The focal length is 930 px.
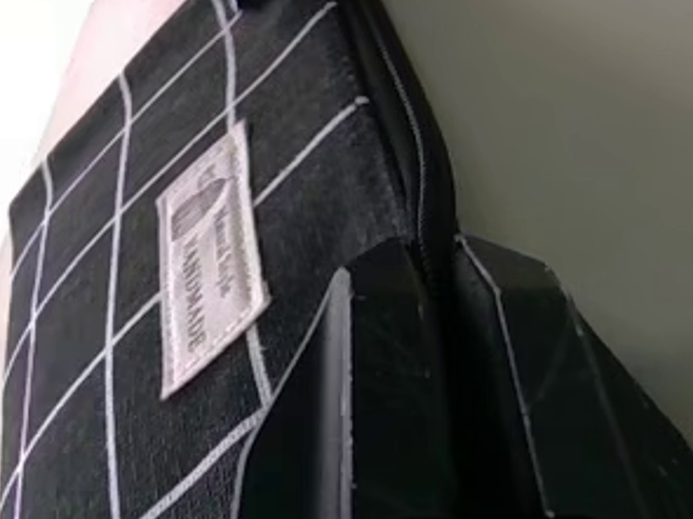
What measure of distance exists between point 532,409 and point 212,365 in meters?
0.068

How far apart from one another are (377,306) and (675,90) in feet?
0.174

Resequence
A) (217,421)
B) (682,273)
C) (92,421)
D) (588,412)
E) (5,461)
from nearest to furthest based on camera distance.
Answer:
(588,412) < (682,273) < (217,421) < (92,421) < (5,461)

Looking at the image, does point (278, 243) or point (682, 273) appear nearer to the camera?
point (682, 273)

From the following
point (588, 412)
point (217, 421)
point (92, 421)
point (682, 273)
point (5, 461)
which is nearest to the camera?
point (588, 412)

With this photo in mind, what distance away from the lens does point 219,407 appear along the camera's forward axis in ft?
0.401

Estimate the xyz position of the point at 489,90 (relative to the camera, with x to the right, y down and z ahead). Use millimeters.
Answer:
(20, -24, 129)

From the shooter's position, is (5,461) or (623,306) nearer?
(623,306)

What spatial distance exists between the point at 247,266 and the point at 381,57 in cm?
3.8

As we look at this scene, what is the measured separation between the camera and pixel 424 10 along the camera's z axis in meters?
0.148

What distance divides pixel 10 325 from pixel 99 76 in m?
0.073

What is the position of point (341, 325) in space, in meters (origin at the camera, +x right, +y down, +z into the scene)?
(0.000, 0.005, 0.076)

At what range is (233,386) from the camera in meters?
0.122

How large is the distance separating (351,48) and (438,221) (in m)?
0.041

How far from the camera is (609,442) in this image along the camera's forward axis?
68 mm

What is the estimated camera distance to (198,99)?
0.174 meters

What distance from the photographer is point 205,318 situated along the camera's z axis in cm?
13.4

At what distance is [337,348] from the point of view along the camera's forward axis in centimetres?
7.4

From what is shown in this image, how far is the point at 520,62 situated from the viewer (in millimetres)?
127

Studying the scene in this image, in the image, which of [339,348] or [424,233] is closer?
[339,348]

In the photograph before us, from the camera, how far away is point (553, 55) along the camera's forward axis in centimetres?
12.4

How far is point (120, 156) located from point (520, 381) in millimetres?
137

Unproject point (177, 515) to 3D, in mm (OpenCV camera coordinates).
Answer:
(-22, 33, 119)
